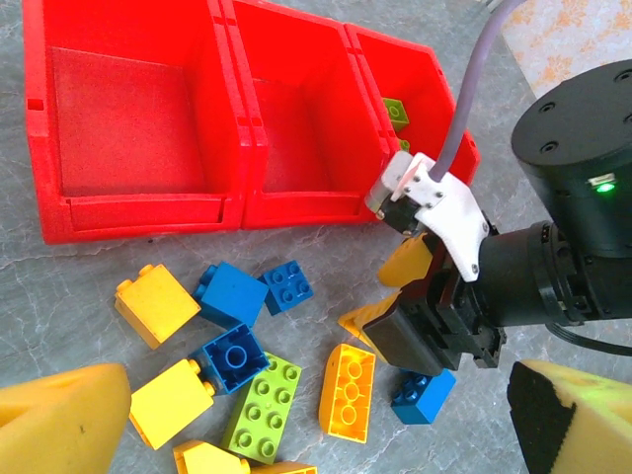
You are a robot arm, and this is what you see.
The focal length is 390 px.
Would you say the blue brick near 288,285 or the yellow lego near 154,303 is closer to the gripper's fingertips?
the yellow lego

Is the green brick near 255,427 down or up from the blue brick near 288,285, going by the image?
down

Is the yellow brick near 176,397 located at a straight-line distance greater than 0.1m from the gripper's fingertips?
yes

